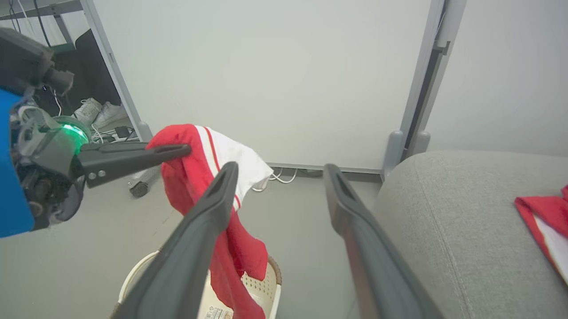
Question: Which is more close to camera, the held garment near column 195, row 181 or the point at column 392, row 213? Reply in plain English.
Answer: The held garment near column 195, row 181 is the nearer one.

